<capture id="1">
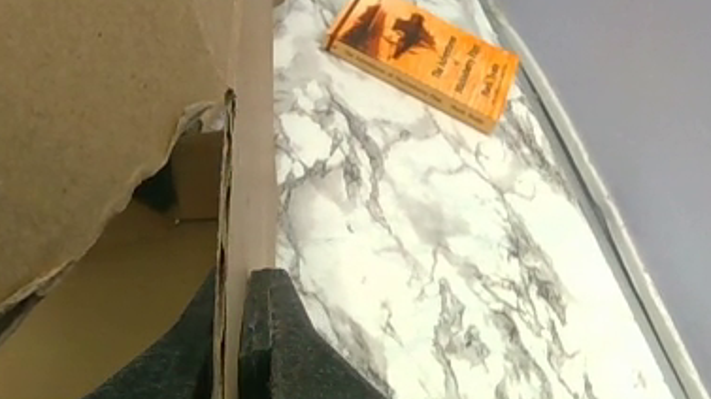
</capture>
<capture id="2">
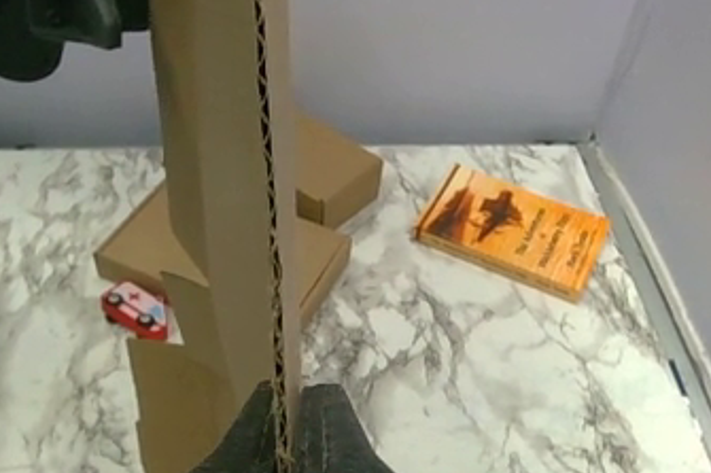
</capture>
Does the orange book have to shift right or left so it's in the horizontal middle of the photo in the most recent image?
Left.
